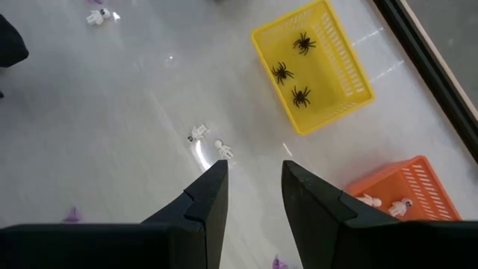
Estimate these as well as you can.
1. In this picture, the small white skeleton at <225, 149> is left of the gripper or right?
left
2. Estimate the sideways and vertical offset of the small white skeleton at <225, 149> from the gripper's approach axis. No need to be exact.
0.03 m left, 0.10 m down
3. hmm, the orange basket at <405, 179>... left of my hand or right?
right
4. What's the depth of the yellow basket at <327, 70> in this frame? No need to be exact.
0.37 m
